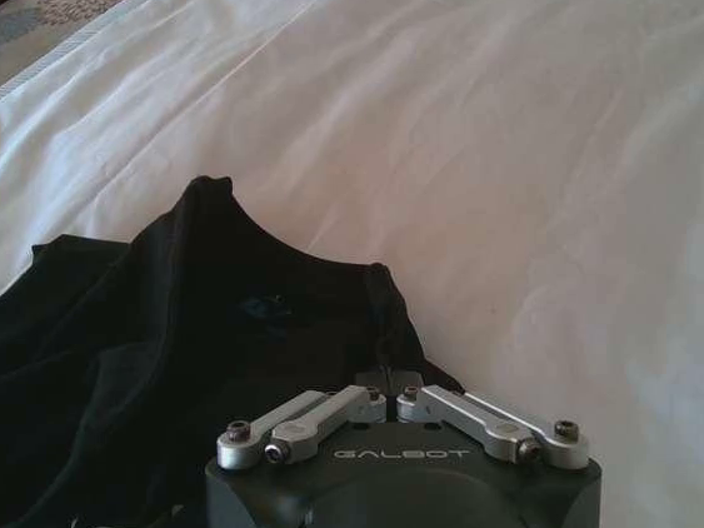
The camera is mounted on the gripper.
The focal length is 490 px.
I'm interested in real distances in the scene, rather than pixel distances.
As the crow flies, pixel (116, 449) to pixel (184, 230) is four inches.
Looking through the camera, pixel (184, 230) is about ten inches away.
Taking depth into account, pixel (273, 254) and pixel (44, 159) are eleven inches apart.
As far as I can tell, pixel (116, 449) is eight inches from the camera.
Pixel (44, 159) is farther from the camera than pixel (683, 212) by six inches.
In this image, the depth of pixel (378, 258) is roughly twelve inches.
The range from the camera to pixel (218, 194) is twelve inches.
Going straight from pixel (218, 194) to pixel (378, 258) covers four inches.
